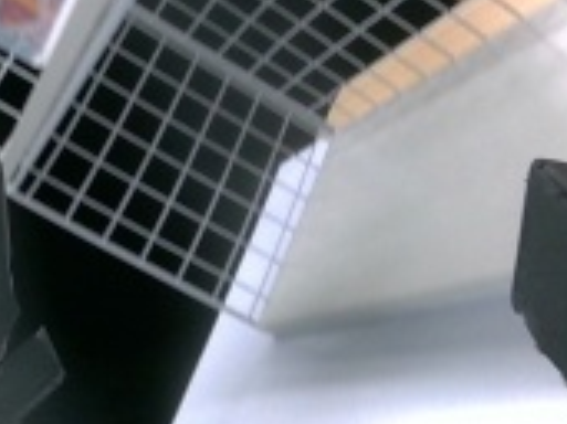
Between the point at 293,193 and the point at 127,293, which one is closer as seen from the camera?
the point at 293,193

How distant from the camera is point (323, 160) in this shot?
0.51m

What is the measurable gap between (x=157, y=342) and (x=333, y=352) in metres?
1.00

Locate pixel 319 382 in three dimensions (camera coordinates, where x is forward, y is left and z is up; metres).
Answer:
(0.384, -0.017, -0.087)

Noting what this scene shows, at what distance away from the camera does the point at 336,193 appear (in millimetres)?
465

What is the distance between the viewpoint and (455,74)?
0.40 metres

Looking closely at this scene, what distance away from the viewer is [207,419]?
1.602ft

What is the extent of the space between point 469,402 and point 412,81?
0.23 m

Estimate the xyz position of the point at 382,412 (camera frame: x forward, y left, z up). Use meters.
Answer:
(0.325, -0.041, -0.086)

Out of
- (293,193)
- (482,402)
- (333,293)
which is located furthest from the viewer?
(293,193)

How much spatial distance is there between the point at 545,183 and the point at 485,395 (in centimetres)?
21.3

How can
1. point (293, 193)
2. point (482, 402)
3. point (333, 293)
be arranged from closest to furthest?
1. point (482, 402)
2. point (333, 293)
3. point (293, 193)

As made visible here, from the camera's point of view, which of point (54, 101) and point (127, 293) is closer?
point (54, 101)

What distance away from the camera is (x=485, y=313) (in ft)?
0.99

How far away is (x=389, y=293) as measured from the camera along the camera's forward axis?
35.0 cm

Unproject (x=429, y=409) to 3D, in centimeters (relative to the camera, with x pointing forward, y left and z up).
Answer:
(30.1, -5.6, -7.8)

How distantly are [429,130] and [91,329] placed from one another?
1.02 m

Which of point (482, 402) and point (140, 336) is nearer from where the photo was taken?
point (482, 402)

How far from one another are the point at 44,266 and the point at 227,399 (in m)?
0.87

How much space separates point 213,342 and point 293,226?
0.12 m

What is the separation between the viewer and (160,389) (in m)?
1.33

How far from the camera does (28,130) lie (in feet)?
1.08

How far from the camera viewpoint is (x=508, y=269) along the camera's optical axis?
0.28 meters
